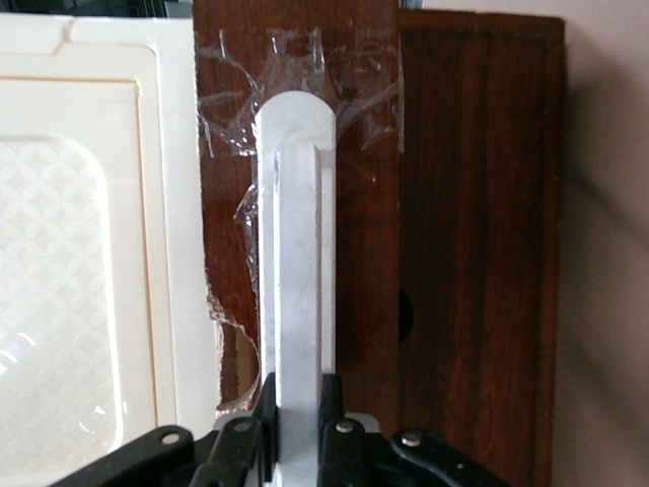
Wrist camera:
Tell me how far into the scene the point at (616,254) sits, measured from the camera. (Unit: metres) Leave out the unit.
0.21
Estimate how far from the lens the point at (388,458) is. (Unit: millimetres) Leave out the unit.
108
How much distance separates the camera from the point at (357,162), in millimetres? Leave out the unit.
156
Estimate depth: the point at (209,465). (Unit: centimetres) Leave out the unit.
9
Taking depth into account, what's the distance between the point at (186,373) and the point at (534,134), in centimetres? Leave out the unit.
26
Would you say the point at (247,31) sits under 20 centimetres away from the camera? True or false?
true
